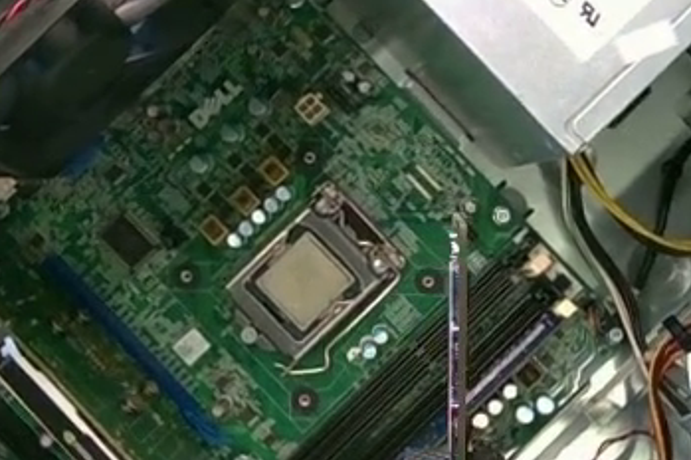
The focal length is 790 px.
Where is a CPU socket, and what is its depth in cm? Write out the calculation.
Pixel: (323, 274)
Edges: (261, 333), (371, 224)
Span in the image = √((371 - 261)² + (333 - 224)²) = 155 px
Actual span ≈ 6.6 cm
Depth = focal length · actual span / span in the image = 790 · 6.6 / 155 = 33.6 cm
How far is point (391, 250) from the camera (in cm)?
34.0
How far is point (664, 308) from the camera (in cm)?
35.2
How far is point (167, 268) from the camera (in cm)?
34.3
